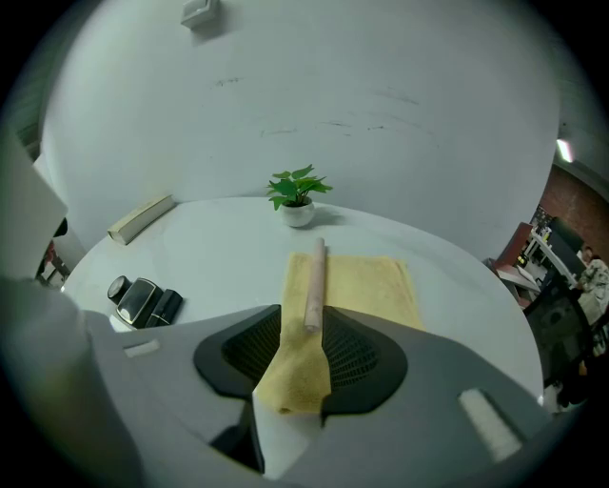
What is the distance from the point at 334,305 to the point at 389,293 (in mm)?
65

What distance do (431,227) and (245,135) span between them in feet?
2.25

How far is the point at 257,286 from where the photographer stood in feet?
0.54

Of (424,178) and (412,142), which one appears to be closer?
(412,142)

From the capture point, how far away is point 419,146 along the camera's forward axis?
0.29 metres

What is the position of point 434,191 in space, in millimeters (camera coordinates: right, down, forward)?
(423, -161, 364)

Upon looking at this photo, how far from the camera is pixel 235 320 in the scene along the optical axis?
0.215ft

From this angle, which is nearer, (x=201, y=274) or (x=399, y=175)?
(x=201, y=274)

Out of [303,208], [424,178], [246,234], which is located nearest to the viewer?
[303,208]

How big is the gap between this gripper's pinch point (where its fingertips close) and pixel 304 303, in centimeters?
3.7

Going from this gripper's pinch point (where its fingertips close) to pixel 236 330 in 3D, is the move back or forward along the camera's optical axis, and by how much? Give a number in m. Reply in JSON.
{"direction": "back", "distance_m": 0.051}

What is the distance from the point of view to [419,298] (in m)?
0.14

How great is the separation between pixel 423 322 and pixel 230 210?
0.41m

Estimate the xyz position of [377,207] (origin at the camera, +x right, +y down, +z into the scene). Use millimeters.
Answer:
(223, -102, 414)

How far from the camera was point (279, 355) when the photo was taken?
102mm

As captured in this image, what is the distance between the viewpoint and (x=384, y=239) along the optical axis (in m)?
0.23

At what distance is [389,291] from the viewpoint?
142 millimetres

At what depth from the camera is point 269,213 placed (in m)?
0.30

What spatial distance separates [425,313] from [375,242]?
0.13 metres

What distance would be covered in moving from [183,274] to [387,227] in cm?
35.9

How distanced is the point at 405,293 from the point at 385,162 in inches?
13.69

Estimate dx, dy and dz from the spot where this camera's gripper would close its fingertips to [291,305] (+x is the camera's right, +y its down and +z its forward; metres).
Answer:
(-0.007, 0.015, 0.034)

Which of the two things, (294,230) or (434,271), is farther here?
(294,230)

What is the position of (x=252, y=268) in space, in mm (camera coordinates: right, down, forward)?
(-72, 38, 187)

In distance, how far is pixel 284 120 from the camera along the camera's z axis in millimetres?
282

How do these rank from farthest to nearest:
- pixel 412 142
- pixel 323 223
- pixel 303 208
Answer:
pixel 412 142
pixel 323 223
pixel 303 208

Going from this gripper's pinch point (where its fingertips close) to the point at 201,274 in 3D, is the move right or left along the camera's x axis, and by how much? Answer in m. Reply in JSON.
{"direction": "left", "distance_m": 0.141}
